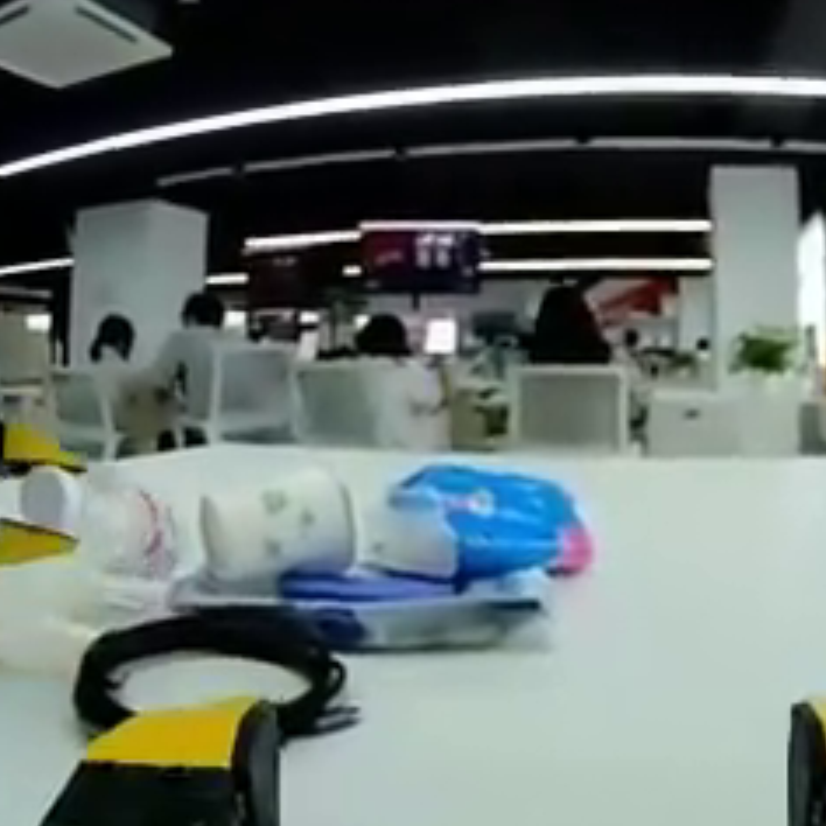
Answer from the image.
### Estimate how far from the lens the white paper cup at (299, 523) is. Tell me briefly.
Approximately 44.0 centimetres.

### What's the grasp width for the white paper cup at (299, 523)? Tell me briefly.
Looks like 5.4 centimetres.

